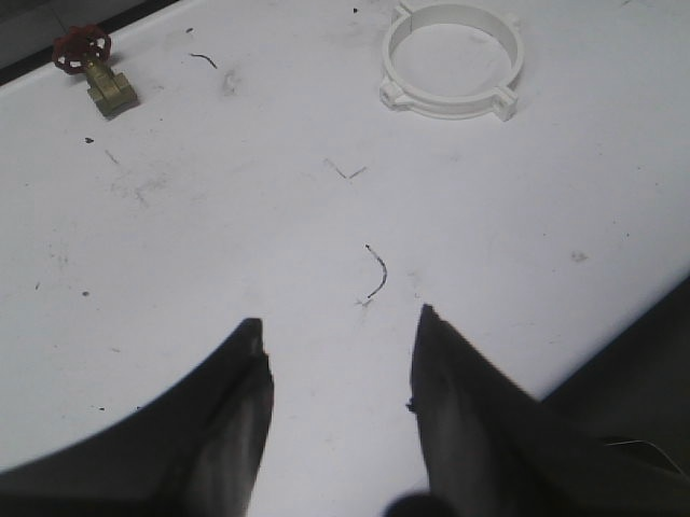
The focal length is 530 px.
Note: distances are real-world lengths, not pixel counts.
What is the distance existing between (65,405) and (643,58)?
525mm

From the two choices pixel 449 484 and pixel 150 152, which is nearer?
pixel 449 484

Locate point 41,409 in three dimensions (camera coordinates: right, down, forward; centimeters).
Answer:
(-19.5, 11.3, 34.2)

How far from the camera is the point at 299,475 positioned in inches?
12.39

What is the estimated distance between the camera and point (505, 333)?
350 millimetres

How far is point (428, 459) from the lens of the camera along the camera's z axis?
0.360 ft

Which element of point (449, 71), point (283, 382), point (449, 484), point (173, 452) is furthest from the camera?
point (449, 71)

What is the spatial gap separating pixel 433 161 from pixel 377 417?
20.3 centimetres

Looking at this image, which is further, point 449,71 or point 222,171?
point 449,71

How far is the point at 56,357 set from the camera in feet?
1.178

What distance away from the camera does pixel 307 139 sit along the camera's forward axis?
44.0 cm

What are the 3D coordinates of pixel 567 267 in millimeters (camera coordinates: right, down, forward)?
(155, 23, 371)

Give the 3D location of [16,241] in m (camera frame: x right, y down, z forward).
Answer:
(-0.251, 0.006, 0.406)

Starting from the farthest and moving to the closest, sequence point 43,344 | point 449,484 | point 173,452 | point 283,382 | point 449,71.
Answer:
point 449,71 > point 43,344 > point 283,382 > point 449,484 > point 173,452

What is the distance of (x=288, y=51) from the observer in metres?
0.492

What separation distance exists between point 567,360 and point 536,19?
322 millimetres

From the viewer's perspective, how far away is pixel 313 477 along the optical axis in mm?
314

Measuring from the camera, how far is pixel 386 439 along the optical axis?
32.2cm

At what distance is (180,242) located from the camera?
398 millimetres

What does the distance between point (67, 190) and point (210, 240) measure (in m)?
0.132

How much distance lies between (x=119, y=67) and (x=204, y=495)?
0.498m

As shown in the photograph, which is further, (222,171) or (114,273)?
(222,171)

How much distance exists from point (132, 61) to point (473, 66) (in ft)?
1.027
